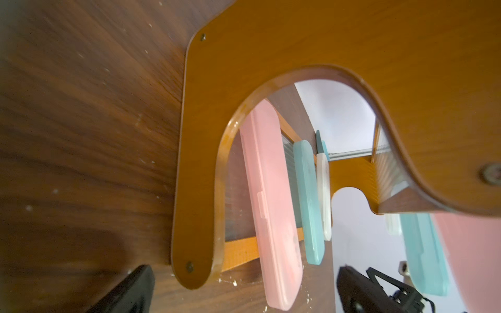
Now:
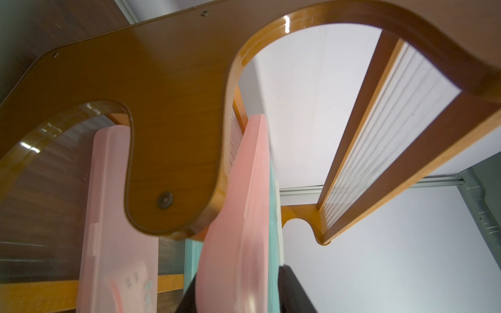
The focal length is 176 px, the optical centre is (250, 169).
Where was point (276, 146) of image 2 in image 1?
hidden
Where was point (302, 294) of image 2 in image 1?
on the gripper
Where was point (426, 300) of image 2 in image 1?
out of view
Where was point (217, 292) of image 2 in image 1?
moved
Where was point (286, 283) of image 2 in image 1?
on the gripper
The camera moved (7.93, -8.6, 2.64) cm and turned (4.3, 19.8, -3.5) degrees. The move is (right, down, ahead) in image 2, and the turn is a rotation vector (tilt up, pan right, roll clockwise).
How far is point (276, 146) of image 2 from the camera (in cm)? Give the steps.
Match in image 1: hidden, so can't triangulate
Estimated depth ≈ 57.7 cm
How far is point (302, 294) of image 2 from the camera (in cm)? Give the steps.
Match in image 1: it moves with the camera, so can't triangulate
Estimated depth ≈ 6.2 cm
